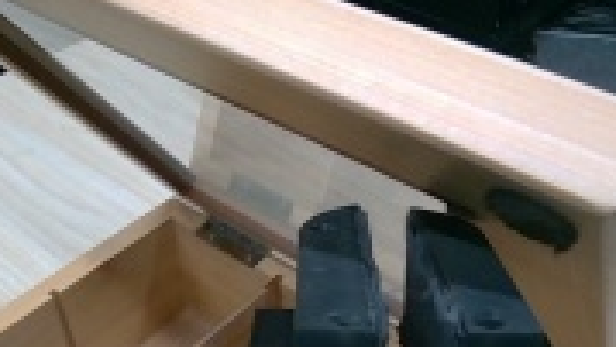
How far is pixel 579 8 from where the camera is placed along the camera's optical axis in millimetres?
2092

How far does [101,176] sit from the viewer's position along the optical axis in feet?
1.69

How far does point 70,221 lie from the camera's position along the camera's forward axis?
477 mm

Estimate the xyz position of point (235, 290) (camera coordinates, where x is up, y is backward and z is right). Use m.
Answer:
(-0.057, -0.359, -0.035)

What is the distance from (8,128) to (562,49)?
1.63 m

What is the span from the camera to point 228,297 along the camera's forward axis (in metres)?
0.37

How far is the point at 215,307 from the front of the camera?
383mm

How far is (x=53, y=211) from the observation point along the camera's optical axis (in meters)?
0.48

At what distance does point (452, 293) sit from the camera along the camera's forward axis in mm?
79

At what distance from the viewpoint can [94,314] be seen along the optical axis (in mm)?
347

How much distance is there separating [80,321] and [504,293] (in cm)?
29.7

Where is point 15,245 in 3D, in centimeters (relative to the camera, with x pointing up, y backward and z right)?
(-4.5, -45.8, -17.9)

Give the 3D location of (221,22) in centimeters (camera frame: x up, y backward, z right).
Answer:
(2.0, -9.9, -1.1)

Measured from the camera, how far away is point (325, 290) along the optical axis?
0.08 m
